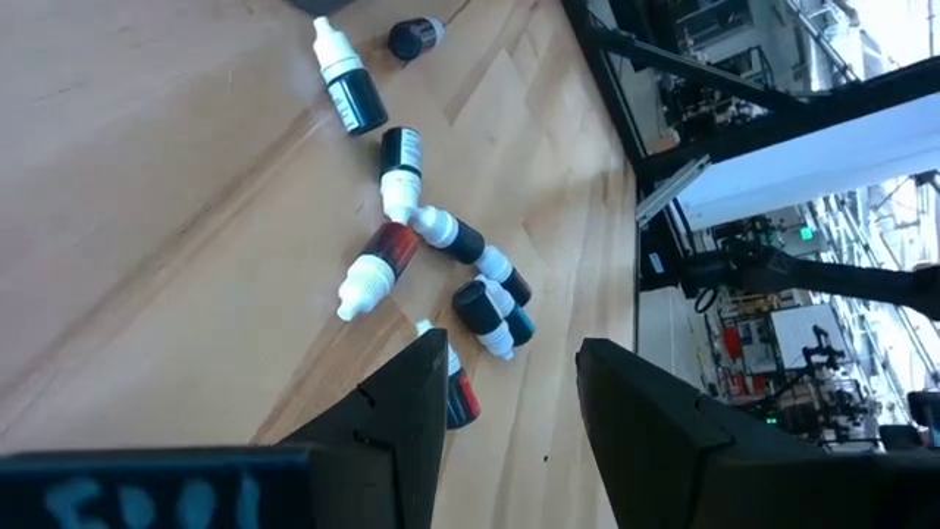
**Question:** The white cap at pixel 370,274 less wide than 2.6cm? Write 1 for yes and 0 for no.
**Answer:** 1

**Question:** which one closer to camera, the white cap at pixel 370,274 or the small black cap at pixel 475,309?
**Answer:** the white cap

